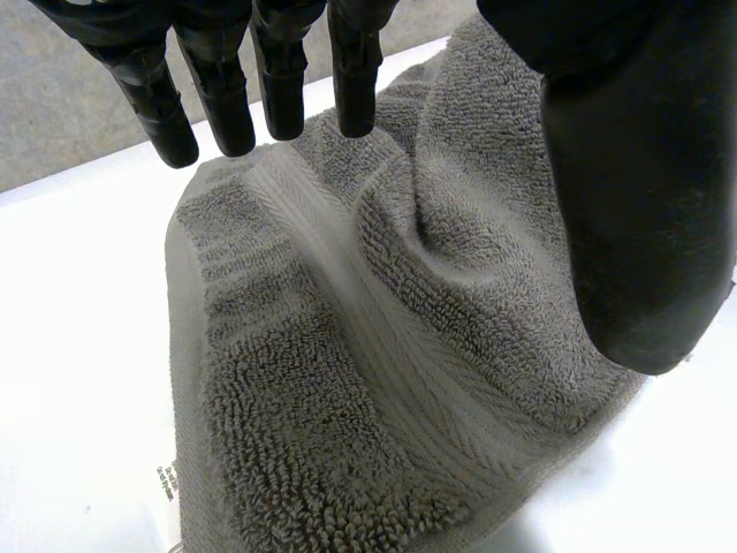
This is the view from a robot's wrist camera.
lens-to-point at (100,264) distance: 0.319m
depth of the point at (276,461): 0.121m
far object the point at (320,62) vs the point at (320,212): The point at (320,62)
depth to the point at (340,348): 0.161m
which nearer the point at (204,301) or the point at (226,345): The point at (226,345)
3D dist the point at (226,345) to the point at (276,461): 0.064m
